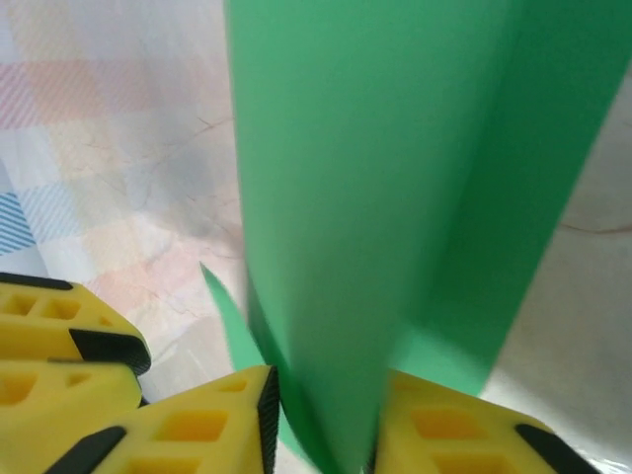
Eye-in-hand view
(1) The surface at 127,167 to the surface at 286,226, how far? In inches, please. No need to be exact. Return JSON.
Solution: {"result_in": 5}
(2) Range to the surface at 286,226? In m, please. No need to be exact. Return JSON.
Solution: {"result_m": 0.12}
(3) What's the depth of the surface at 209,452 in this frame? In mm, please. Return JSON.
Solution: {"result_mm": 57}
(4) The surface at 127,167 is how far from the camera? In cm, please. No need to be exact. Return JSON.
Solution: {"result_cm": 21}
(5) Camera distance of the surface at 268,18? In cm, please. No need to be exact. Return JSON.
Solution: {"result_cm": 10}
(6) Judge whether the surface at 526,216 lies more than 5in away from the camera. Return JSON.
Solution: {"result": false}
